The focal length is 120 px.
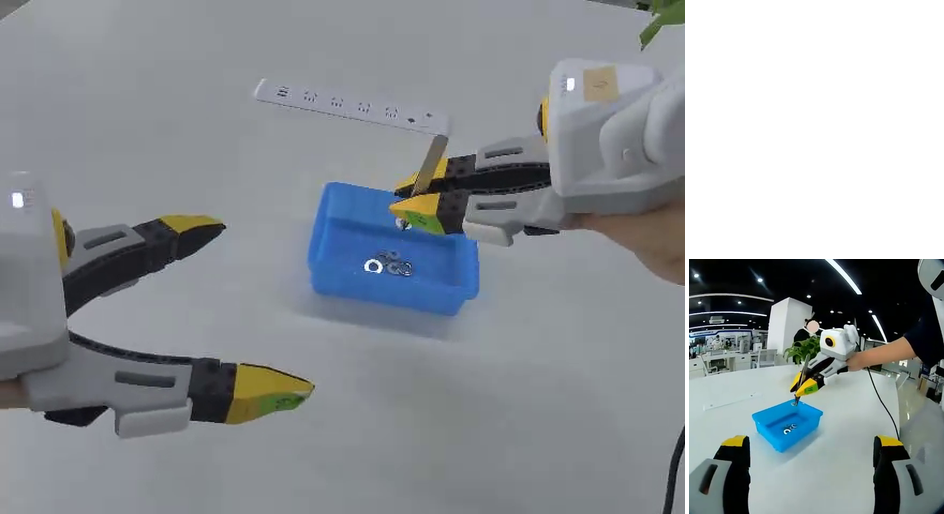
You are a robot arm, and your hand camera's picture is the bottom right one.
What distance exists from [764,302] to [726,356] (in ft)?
8.621

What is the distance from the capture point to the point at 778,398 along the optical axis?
48.6 centimetres

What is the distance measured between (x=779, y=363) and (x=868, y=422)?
3.186 meters

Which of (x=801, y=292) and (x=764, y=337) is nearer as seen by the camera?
(x=801, y=292)

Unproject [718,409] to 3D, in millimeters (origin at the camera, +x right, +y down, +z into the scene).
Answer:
(-362, 87, 308)

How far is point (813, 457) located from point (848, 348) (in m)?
0.256

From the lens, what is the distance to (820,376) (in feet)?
0.793

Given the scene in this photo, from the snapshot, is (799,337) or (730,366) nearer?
(799,337)

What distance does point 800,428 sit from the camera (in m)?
0.258

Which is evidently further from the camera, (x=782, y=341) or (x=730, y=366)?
(x=782, y=341)

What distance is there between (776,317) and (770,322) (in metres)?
0.349

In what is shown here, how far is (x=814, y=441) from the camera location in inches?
10.76

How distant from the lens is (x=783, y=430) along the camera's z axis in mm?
296

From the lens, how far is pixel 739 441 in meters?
0.077

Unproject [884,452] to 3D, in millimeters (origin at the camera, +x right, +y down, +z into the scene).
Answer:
(55, 53, 69)

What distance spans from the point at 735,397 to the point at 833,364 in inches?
17.52

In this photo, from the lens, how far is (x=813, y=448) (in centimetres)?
25.3

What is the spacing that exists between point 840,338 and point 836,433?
0.841ft

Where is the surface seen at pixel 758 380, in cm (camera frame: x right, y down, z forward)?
(-36.9, -3.8, 67.1)

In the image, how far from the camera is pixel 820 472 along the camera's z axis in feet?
0.611

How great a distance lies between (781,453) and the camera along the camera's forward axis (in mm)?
219

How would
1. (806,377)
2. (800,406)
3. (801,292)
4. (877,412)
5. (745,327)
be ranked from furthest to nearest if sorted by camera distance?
(745,327)
(801,292)
(877,412)
(800,406)
(806,377)

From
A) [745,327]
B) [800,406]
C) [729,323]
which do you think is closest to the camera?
[800,406]
